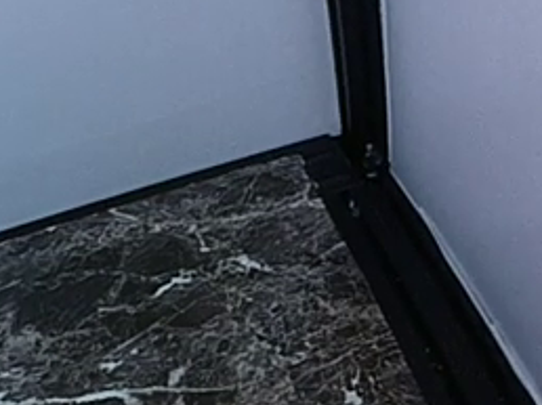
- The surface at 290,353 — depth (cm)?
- 39.7 cm
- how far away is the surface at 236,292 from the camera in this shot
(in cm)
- 43.6 cm
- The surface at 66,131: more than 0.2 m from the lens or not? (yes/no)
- Yes
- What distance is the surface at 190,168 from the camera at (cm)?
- 55.3 cm
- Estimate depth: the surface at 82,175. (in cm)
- 52.8 cm
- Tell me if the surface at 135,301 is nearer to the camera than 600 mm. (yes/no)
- Yes
